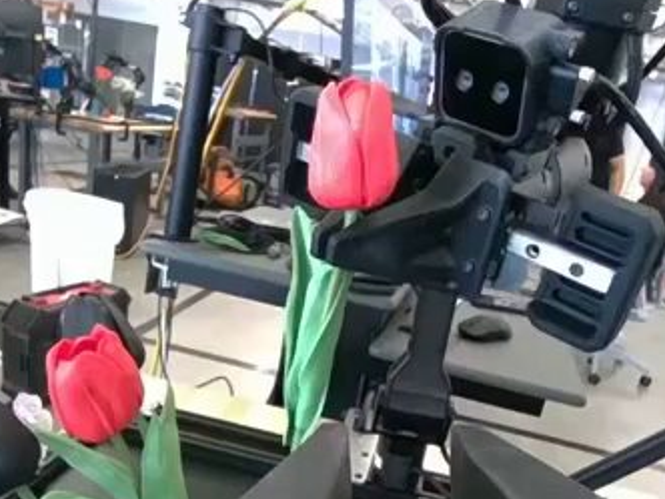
Prompt: If you push the red tulip seen at column 91, row 369 toward the centre of the photo, on which side of it are you, right or left?
Response: Left

Prompt: If each object's y is its pixel distance from the top edge of the image, which is farther from zero, the green stem seen at column 25, row 489 or the red tulip seen at column 91, row 369?
Response: The green stem

